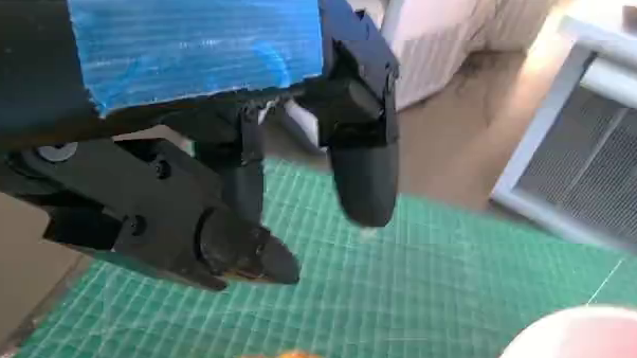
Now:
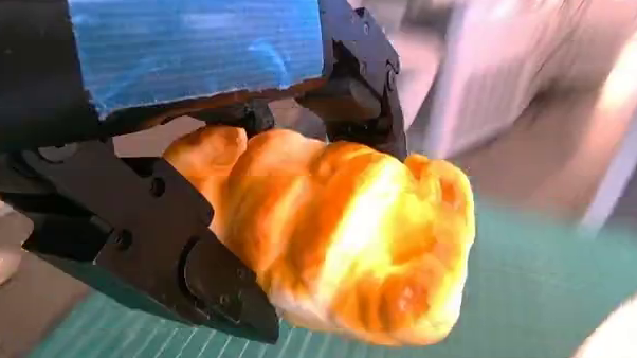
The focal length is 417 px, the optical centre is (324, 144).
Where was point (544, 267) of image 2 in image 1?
[469, 251]
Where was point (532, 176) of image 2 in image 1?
[460, 137]
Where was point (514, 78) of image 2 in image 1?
[450, 42]
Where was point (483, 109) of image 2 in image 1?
[420, 71]
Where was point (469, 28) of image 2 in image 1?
out of view
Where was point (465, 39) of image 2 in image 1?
[407, 3]
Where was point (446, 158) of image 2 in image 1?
hidden
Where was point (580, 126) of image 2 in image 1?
[505, 90]
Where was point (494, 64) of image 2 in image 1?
[433, 28]
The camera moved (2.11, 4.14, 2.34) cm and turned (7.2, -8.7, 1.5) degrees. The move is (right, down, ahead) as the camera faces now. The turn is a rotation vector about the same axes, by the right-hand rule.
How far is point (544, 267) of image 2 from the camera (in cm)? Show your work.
In image 1: (469, 251)
Lens distortion: small
Without the rotation = (469, 251) rotated by (-7.2, 8.7, -1.5) degrees = (557, 314)
Parallax in y = 314 - 267 = 47 px
Pixels from centre = 314 - 144 = 170 px
Depth = (focal length × move down - pixels from centre × move ahead) / parallax = (417 × 4.14 - 170 × 2.34) / 47 = (1726.38 - 397.8) / 47 = 1328.58 / 47 = 28.3 cm
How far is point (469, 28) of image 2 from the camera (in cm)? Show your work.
In image 1: out of view, so can't triangulate
Estimated depth ≈ 150.4 cm
